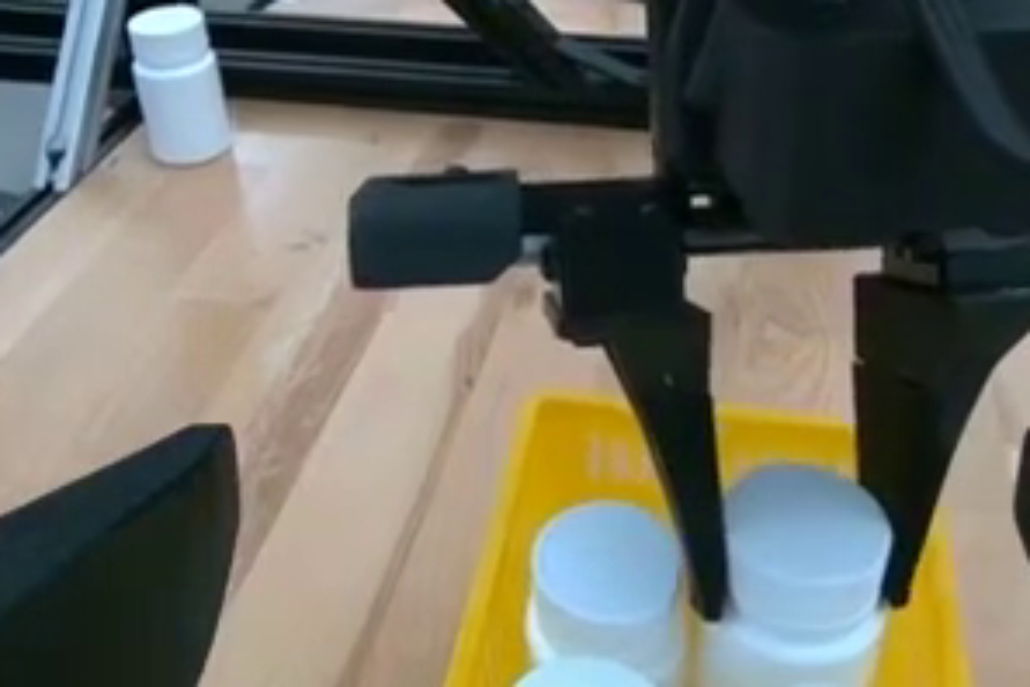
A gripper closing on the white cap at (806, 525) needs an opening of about 32 millimetres.
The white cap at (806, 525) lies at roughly 236 millimetres from the camera.
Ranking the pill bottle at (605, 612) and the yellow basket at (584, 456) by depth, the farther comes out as the yellow basket.
